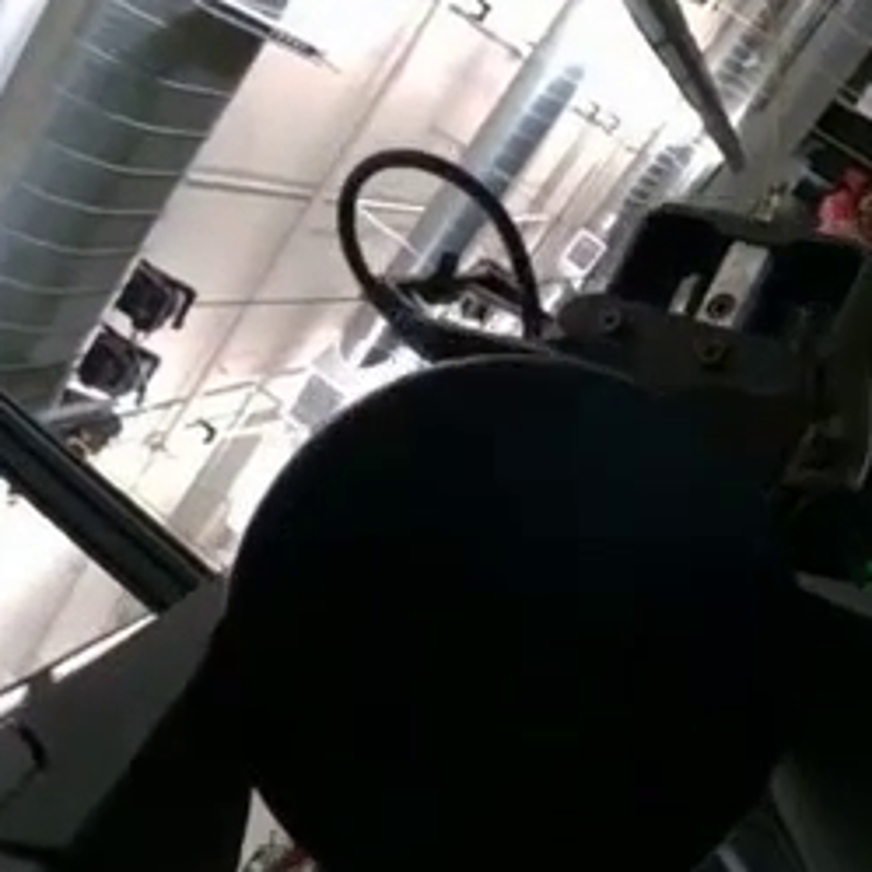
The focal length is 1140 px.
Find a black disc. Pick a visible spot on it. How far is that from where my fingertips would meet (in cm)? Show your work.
Where the fingertips would meet: at (513, 626), depth ≈ 10.9 cm
Black disc: at (506, 632), depth ≈ 8.7 cm
Ahead = object depth - fingertip depth = 8.7 - 10.9 = -2.2 cm
Right of the fingertips ≈ -0.3 cm
Down from the fingertips ≈ -0.3 cm
Straight-line distance = √(ahead² + right² + down²) = √((-2.2)² + (-0.3)² + (-0.3)²) = 2.2 cm
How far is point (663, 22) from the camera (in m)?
4.233
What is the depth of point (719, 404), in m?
0.205
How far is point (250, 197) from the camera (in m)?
4.084
